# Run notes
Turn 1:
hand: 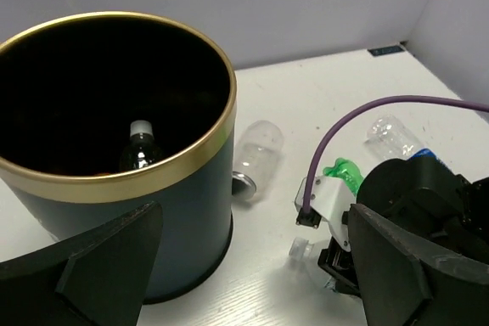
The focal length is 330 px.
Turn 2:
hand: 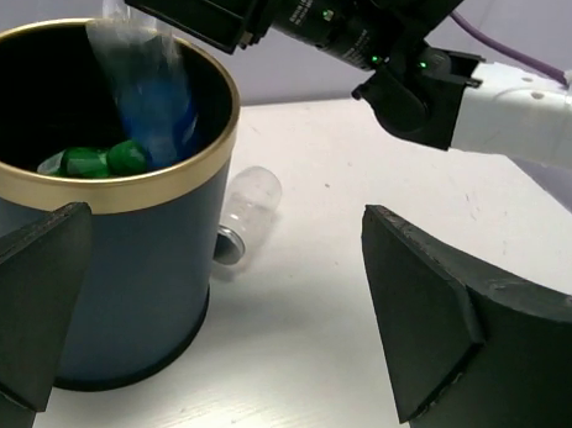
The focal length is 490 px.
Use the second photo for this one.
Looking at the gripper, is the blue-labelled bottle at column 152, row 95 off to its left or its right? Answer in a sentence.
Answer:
The side of the gripper that the blue-labelled bottle at column 152, row 95 is on is the left.
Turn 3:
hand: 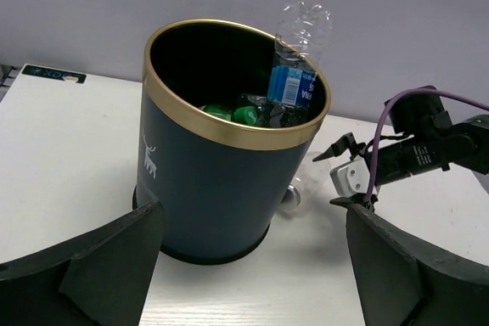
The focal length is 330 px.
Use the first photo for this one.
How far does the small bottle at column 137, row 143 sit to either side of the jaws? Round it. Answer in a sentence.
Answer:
The lateral move that lines the hand up with the small bottle at column 137, row 143 is 17 cm to the left.
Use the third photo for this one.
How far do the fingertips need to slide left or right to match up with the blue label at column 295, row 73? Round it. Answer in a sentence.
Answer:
Laterally, the blue label at column 295, row 73 lies away from the gripper tips by 4 cm to the right.
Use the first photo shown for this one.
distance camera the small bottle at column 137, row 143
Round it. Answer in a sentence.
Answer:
The distance from the camera to the small bottle at column 137, row 143 is 45 cm.
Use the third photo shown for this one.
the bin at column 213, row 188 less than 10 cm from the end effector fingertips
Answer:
No.
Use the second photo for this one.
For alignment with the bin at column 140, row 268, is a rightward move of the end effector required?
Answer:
No.
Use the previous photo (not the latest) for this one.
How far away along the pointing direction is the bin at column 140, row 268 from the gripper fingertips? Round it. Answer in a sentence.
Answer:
Along the gripper's pointing direction, the bin at column 140, row 268 lies ahead of the fingertips by 8 cm.
